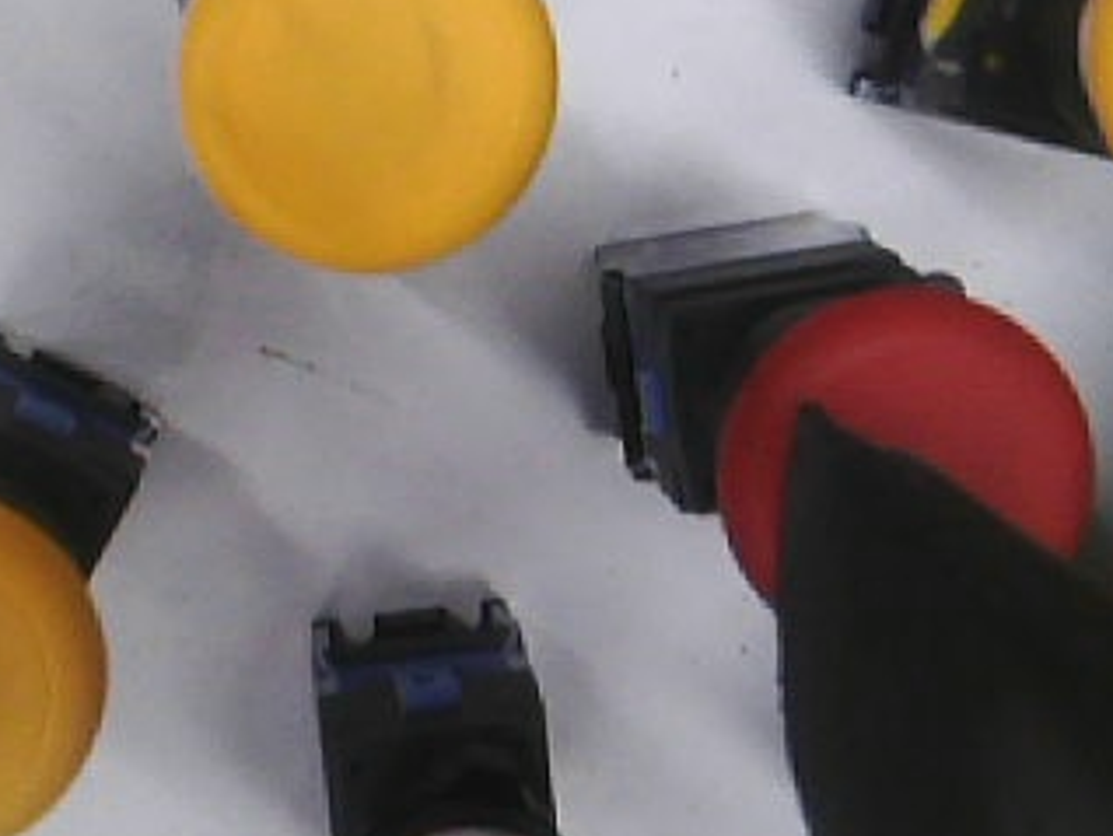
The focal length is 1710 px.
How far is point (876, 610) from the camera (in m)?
0.10
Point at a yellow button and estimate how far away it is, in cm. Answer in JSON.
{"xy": [369, 71], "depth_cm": 16.8}
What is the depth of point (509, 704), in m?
0.22
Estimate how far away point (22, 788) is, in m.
0.17
